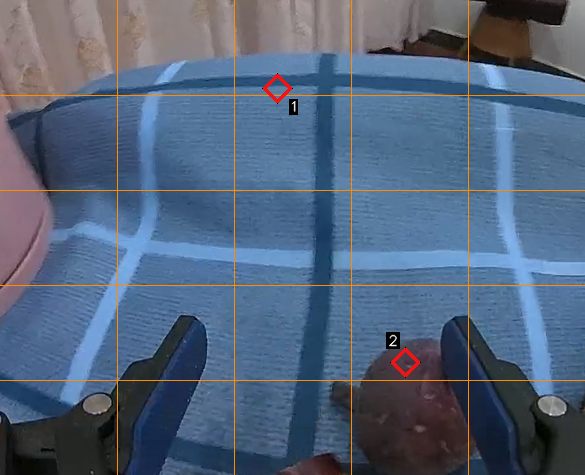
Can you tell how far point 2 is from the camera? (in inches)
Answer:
4.7
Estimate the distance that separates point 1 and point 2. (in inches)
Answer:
6.6
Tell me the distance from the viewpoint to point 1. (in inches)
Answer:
8.7
